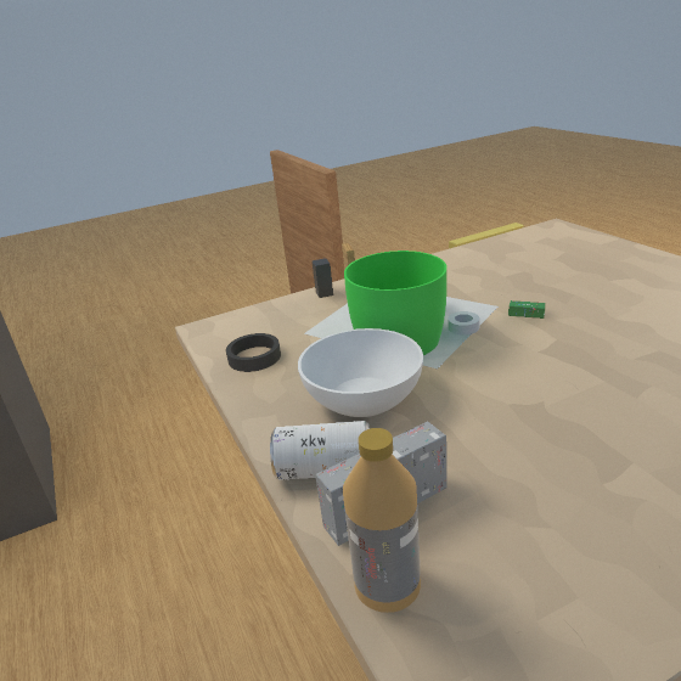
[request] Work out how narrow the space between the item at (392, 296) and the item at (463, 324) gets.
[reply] 1.8cm
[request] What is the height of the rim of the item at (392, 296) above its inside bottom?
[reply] 12.7cm
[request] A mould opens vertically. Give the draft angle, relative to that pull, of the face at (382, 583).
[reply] 0 degrees
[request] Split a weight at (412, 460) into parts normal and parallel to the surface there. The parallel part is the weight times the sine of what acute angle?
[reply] 89 degrees
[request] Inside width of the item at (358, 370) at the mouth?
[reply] 17.5cm
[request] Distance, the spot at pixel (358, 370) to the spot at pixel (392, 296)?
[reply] 13.2cm
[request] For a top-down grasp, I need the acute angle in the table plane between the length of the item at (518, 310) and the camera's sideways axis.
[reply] 21 degrees
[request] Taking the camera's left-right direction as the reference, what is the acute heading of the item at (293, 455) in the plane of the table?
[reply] 1 degree
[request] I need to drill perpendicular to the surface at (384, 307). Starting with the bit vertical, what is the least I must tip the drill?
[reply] 89 degrees
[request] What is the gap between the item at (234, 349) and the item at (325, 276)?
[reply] 20.4cm
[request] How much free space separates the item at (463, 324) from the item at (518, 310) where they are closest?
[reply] 6.5cm
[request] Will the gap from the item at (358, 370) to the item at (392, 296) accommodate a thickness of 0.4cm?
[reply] yes
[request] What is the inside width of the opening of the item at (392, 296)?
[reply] 16.3cm
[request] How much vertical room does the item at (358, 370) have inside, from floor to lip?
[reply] 6.6cm
